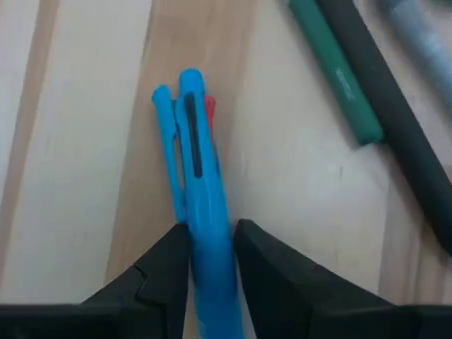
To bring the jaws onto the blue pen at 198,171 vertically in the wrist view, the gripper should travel 0.025m up.
